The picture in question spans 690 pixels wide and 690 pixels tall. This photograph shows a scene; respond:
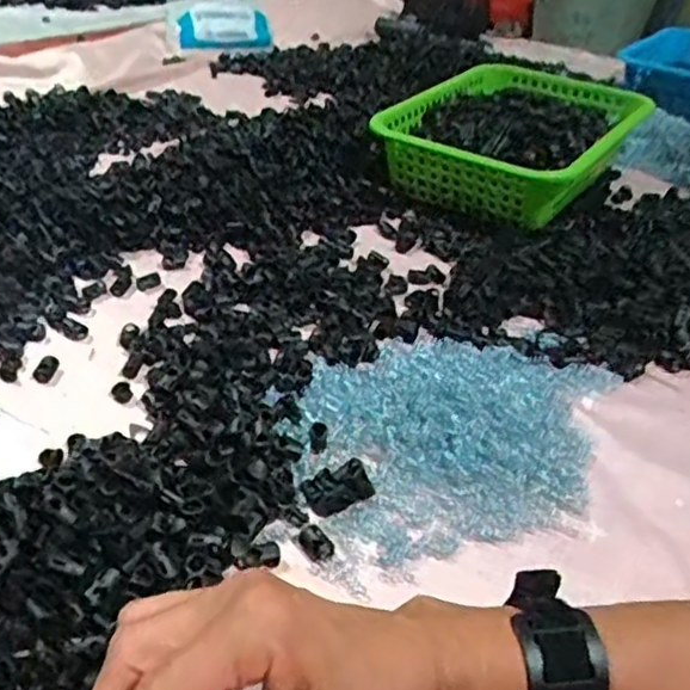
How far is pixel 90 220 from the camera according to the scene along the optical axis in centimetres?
65.0

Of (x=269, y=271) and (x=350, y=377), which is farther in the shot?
(x=269, y=271)

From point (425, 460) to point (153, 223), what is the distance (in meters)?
0.351

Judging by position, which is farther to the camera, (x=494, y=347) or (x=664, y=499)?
(x=494, y=347)

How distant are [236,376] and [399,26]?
3.055 feet

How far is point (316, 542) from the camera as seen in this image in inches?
16.50

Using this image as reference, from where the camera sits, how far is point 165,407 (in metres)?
0.497

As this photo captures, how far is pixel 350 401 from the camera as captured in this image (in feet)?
1.660

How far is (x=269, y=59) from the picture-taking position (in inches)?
42.77

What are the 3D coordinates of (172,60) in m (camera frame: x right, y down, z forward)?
(-0.242, -0.399, 1.050)

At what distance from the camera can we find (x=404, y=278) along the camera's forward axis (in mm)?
653

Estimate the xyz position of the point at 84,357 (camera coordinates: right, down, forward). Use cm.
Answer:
(-19.0, 0.9, 54.7)

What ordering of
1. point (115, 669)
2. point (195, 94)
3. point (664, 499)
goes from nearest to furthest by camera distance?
point (115, 669)
point (664, 499)
point (195, 94)

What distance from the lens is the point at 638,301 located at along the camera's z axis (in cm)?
61.1

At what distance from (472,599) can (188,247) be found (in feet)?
1.310

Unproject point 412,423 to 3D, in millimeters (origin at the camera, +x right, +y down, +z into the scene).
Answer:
(43, 50, 483)

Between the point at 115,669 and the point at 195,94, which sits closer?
the point at 115,669

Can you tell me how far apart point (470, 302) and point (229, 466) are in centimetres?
26.6

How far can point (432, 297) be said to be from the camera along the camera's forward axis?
2.042 feet

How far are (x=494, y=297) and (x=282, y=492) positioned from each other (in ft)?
0.891

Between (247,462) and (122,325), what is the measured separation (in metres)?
0.194

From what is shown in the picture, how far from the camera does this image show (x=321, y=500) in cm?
44.2

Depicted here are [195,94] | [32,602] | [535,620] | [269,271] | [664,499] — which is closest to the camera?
[535,620]
